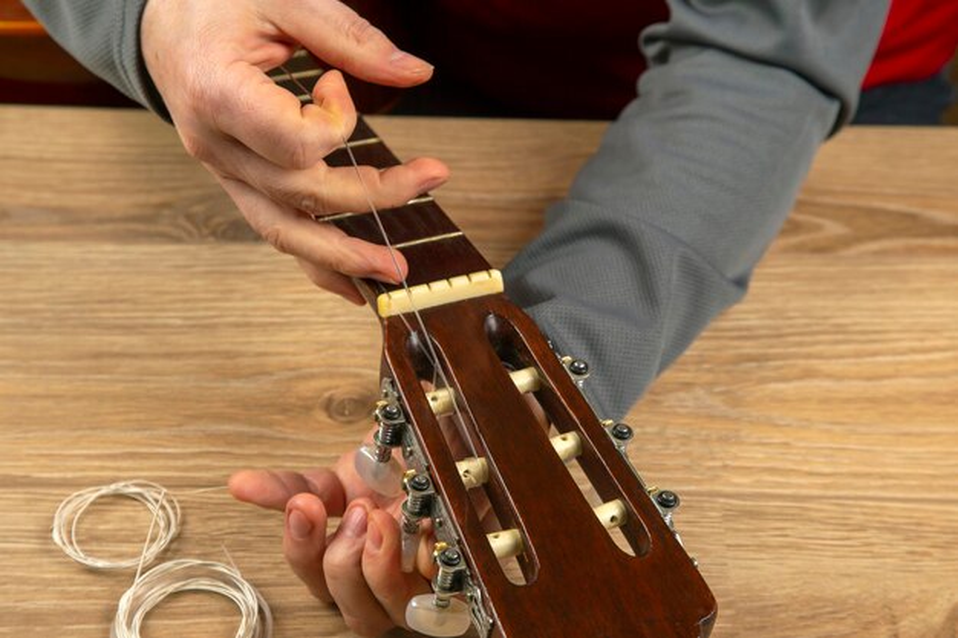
<question>farther from camera: the tuning peg at pixel [413, 514] or point [799, 533]?</question>
<answer>Looks like point [799, 533].</answer>
<question>how much further is the coiled nylon string at pixel [130, 491] than the string slot in headstock at pixel [475, 449] from the cam</question>
<answer>The coiled nylon string at pixel [130, 491] is 13.2cm farther back.</answer>
<question>Could you estimate how far the wooden fretboard is from the camera?</question>
<answer>78.1cm, roughly.</answer>
<question>is the camera less than 190cm away from point [35, 380]
Reply YES or NO.</question>
<answer>YES</answer>
<question>Straight-line distance, the string slot in headstock at pixel [475, 449] to the wooden fretboard at pixel [400, 222]?</question>
<answer>roughly 15.0cm</answer>
<question>Quick one: depth of point [239, 423]?</question>
<answer>Around 84.6cm.</answer>
